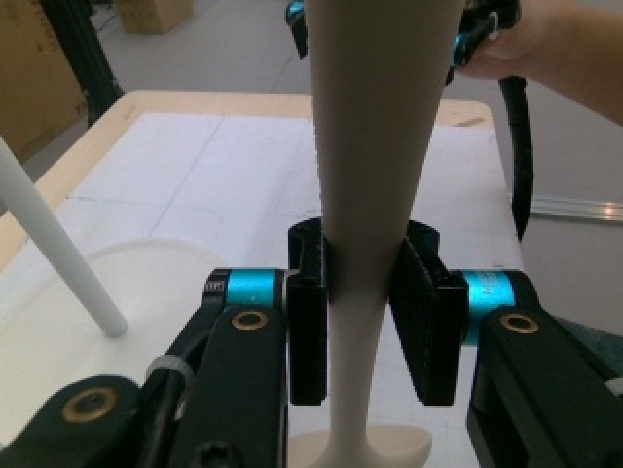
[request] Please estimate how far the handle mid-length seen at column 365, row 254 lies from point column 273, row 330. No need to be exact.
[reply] 3 cm
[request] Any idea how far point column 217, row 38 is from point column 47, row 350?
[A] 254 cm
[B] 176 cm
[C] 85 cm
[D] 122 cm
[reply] [A]
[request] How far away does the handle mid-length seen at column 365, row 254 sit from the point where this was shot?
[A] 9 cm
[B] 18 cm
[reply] [A]
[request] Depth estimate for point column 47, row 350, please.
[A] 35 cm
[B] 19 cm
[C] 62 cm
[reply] [A]
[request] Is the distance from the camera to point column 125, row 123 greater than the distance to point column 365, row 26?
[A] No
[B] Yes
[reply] [B]
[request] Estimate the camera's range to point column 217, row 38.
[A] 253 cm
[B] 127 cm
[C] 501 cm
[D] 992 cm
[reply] [A]
